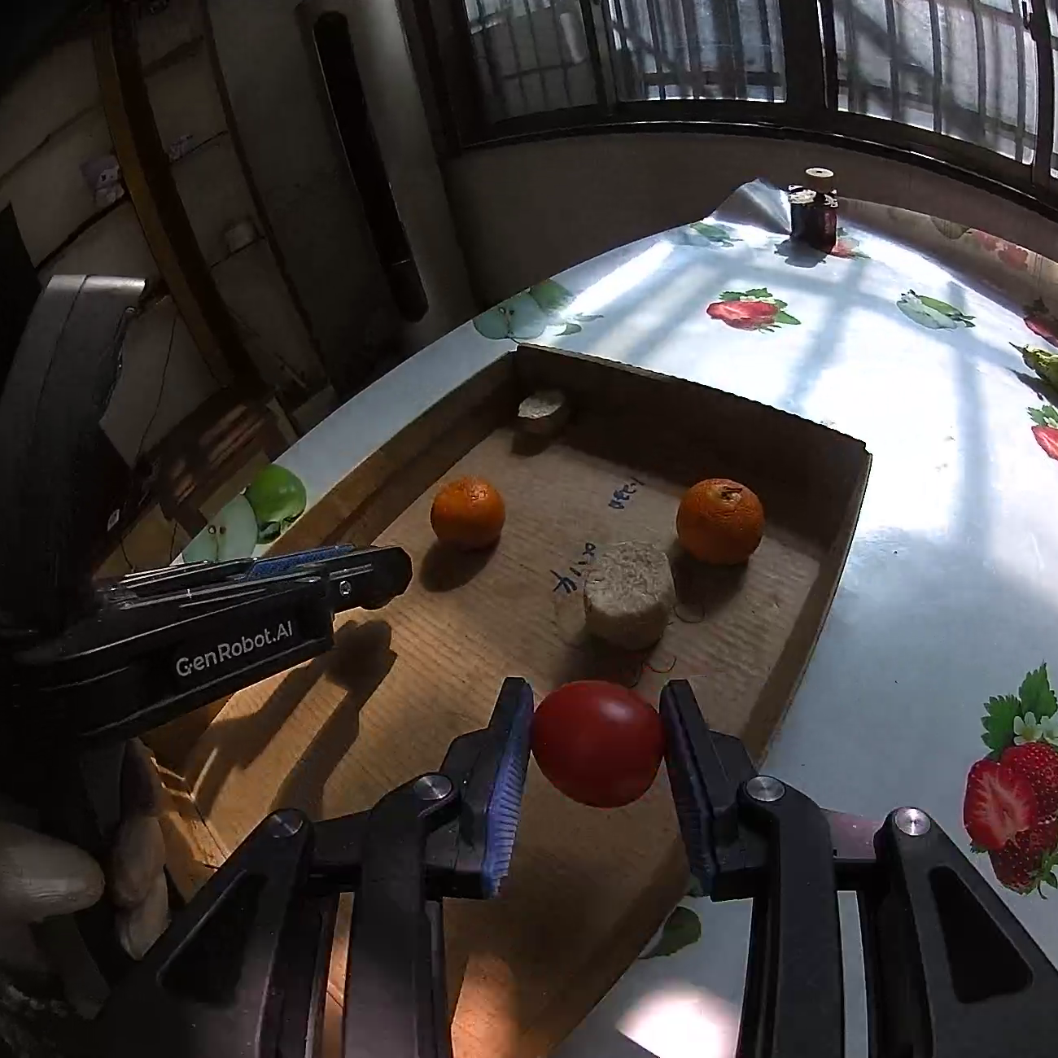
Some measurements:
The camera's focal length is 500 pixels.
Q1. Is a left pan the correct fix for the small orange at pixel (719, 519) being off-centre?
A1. No.

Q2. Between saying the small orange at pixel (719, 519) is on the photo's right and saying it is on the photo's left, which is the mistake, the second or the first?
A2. The second.

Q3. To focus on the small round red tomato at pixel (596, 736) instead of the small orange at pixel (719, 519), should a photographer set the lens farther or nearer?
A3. Nearer.

